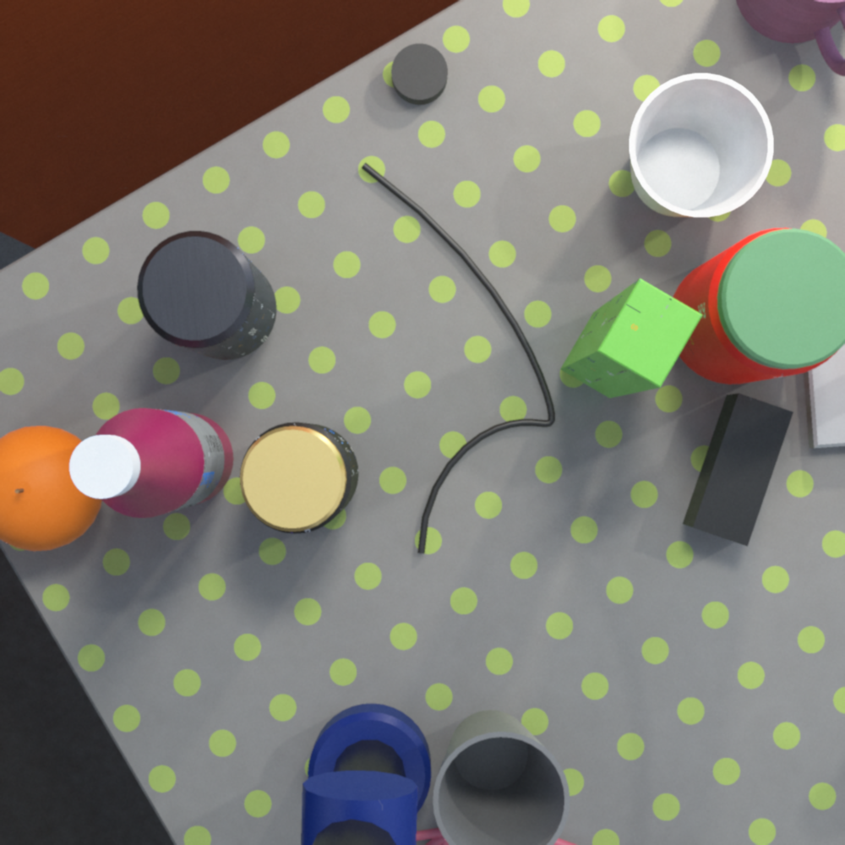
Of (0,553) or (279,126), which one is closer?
(279,126)

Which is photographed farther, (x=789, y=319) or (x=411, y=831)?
(x=789, y=319)

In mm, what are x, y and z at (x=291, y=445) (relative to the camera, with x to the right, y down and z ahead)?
(-73, 13, 743)

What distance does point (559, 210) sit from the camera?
2.820ft

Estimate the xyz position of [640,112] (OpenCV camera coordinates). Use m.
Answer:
(0.129, -0.184, 0.785)

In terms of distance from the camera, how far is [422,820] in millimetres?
855

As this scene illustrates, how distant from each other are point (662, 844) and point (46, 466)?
45.7 centimetres

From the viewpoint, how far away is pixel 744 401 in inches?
32.48

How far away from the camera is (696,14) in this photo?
86.1 cm

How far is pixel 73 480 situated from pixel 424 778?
321 mm

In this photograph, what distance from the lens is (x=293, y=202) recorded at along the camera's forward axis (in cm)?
85.9

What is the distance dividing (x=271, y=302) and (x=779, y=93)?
35.7 centimetres

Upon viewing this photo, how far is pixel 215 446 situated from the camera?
79.1 cm

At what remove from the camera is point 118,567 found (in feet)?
2.811

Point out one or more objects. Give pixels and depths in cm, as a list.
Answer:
- can (206, 296): 73.7 cm
- jar (298, 477): 74.3 cm

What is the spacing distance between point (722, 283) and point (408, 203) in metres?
0.229

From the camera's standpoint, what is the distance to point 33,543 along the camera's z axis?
801 mm

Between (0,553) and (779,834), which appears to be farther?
(0,553)
